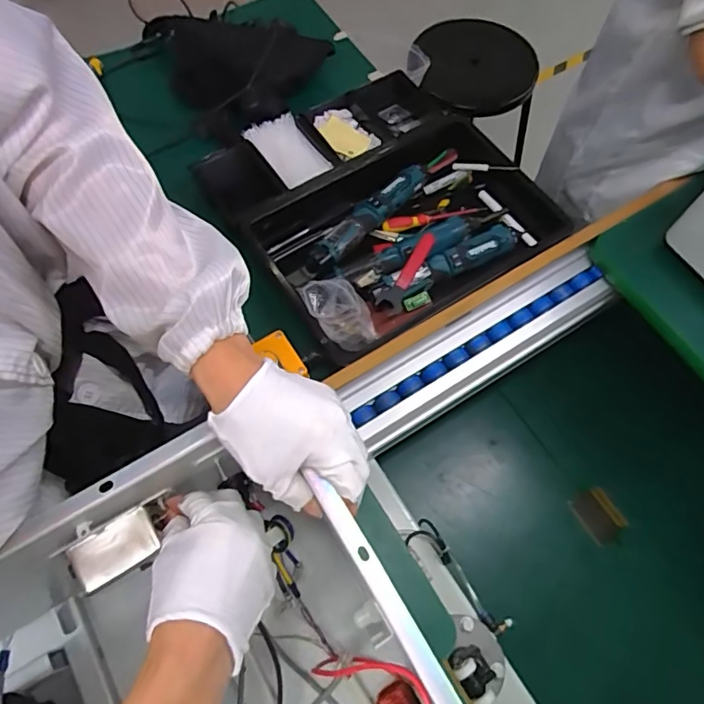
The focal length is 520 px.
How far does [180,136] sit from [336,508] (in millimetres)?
825

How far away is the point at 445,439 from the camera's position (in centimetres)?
97.5

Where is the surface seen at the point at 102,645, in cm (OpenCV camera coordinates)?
(-24.2, 28.5, 50.6)

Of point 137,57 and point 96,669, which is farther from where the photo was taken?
point 137,57

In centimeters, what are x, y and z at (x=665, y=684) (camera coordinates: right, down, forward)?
(51.4, 54.5, 85.4)

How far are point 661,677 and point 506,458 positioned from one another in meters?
0.420

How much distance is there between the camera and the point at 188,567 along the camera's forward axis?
345mm

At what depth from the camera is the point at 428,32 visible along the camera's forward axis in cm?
127.7

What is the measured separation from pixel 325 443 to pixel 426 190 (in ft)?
2.145

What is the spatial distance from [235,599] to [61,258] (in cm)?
29.2

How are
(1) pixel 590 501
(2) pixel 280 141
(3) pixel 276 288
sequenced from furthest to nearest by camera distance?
(1) pixel 590 501
(2) pixel 280 141
(3) pixel 276 288

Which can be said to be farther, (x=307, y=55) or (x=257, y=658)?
(x=307, y=55)

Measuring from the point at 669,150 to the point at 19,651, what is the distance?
1019 mm

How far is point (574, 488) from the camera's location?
3.181ft

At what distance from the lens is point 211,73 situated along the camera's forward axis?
3.018ft

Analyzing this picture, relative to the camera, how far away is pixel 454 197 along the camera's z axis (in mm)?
889

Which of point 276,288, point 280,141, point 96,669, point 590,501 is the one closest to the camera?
point 96,669

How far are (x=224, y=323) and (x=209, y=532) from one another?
0.144 m

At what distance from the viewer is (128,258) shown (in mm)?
354

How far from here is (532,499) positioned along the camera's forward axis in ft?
3.171

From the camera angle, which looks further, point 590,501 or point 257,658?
point 590,501

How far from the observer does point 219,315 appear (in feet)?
1.186

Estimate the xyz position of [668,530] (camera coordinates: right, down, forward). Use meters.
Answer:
(0.558, 0.314, 0.916)
